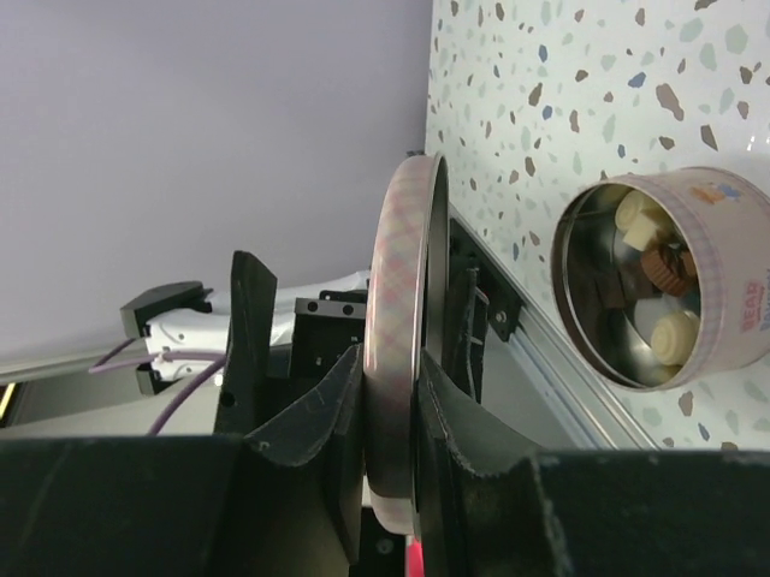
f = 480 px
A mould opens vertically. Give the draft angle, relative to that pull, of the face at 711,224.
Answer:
2 degrees
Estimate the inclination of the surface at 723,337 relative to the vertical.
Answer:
2 degrees
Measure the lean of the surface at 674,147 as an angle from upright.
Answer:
90 degrees
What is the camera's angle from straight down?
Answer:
77 degrees
